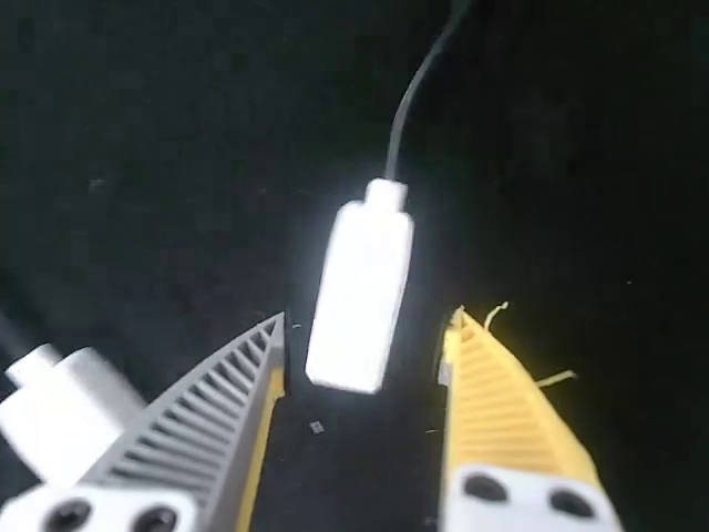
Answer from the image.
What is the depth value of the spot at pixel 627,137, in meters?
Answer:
0.153 m
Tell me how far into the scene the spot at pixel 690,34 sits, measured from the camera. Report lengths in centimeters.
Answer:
14.7 cm
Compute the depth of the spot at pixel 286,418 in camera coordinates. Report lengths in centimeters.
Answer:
17.3 cm
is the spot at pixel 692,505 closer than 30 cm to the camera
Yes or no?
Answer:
Yes
